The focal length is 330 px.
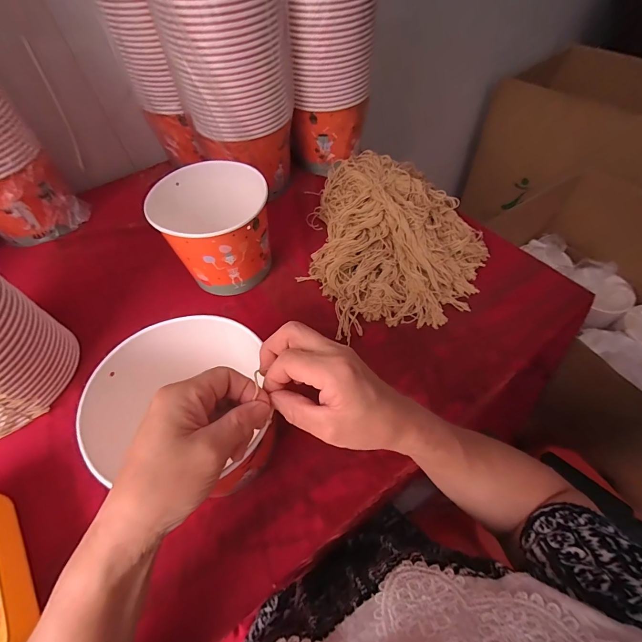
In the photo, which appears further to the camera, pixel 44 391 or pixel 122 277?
pixel 122 277

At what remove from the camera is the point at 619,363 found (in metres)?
0.702

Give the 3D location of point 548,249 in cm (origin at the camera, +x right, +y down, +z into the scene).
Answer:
(65.8, -20.6, 95.9)

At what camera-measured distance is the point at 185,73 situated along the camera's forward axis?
1.538 feet

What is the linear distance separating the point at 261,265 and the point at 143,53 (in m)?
0.388

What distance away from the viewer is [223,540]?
341 mm

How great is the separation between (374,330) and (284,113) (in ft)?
1.282

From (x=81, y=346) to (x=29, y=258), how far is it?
9.80 inches

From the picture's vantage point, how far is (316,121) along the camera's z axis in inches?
23.86

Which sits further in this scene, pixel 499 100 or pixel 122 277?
pixel 499 100

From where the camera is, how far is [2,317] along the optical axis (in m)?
0.379

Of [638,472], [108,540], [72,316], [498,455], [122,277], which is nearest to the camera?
[108,540]

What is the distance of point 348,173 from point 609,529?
549 millimetres

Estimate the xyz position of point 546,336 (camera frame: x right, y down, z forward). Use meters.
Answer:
(0.394, 0.026, 0.579)

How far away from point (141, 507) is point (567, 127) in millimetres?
1400

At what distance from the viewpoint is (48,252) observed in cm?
59.2

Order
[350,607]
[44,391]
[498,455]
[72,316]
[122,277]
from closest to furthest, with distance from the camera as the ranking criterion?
[350,607]
[498,455]
[44,391]
[72,316]
[122,277]

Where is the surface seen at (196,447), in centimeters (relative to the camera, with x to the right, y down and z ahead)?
(-7.6, 7.7, 20.2)

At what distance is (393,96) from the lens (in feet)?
3.672

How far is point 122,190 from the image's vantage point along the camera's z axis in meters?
0.690

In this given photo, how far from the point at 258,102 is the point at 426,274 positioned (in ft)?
1.198

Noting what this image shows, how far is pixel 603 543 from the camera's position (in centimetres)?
24.6

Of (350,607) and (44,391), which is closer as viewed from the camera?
(350,607)
